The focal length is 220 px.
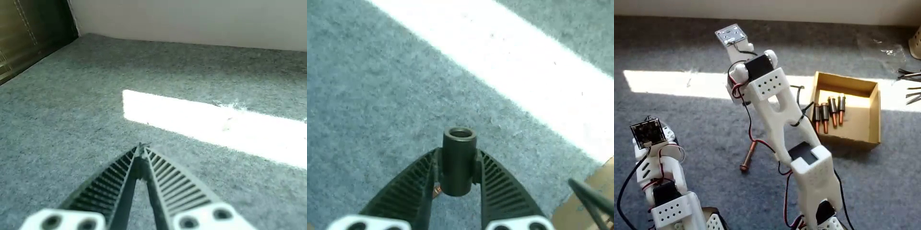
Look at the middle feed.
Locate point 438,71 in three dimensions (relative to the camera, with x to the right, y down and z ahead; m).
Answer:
(-0.029, -0.045, 0.225)

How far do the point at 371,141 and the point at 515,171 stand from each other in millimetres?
161

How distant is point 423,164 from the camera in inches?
4.40

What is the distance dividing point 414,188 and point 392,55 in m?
0.170

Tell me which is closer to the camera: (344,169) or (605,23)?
(605,23)

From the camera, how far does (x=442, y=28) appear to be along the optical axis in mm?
220

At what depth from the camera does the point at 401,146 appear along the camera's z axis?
0.236 meters

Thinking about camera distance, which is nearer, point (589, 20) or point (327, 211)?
point (589, 20)

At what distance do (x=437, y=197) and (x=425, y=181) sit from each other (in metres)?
0.157

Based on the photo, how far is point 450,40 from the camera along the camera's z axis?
222mm

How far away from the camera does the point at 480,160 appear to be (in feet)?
0.381

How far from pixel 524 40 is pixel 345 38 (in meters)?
0.183

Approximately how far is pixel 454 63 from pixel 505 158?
4.51 inches

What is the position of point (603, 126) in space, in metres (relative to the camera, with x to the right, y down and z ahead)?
(0.145, 0.012, 0.229)

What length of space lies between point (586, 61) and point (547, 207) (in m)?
0.161

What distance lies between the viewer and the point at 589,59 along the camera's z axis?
0.221 m

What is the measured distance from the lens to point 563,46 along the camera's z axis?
0.220m

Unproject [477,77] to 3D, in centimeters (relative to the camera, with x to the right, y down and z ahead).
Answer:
(1.1, -4.0, 22.5)

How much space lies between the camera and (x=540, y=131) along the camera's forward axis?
9.08 inches

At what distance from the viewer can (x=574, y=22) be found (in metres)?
0.217
